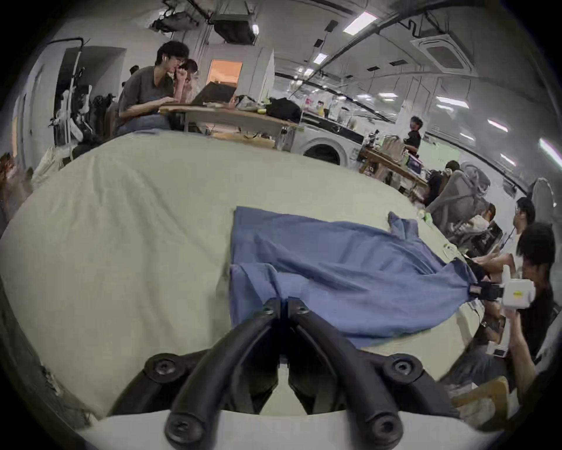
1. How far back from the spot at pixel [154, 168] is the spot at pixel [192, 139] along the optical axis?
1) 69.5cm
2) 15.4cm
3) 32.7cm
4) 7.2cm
3
